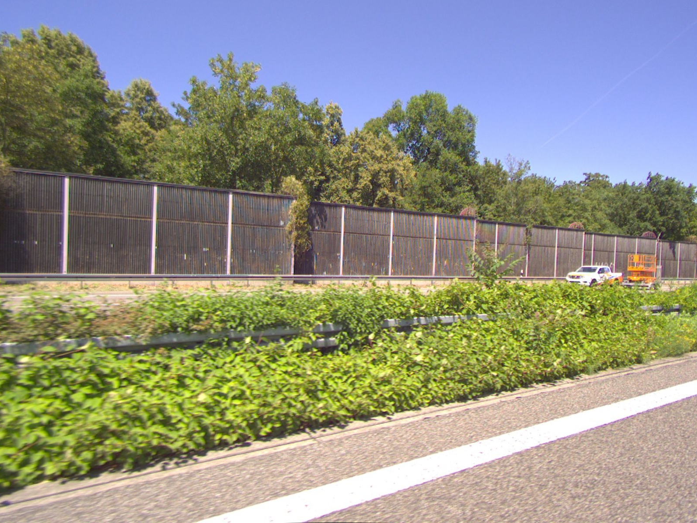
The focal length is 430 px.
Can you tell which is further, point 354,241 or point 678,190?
point 678,190

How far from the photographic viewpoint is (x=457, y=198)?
5095 centimetres

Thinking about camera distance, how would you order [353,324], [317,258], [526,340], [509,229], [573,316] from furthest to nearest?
[509,229] > [317,258] > [573,316] > [526,340] > [353,324]

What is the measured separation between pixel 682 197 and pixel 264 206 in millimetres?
57714

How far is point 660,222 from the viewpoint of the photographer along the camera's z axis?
2278 inches

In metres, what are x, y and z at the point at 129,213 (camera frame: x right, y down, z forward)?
(-11.52, -2.42, 22.41)

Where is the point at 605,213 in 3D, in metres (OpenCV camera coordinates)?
(35.07, -6.24, 59.24)

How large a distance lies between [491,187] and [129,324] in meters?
51.9

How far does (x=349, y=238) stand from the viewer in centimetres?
3022

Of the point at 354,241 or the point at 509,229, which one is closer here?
the point at 354,241

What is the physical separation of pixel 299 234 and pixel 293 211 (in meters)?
1.49

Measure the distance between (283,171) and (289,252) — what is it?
29.9 feet

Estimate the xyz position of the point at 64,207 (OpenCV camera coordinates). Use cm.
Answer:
(-1411, -259, 2112)

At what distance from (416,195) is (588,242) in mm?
19952

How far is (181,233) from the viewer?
23.6 metres

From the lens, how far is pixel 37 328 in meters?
3.80

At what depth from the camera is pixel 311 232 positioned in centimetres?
2898

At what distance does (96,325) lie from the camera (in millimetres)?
4115

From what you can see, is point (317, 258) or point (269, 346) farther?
point (317, 258)

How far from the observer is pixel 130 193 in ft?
73.4

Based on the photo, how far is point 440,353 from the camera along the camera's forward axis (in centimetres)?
528

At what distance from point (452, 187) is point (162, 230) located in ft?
121

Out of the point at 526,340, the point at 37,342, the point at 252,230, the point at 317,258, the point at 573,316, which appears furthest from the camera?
the point at 317,258
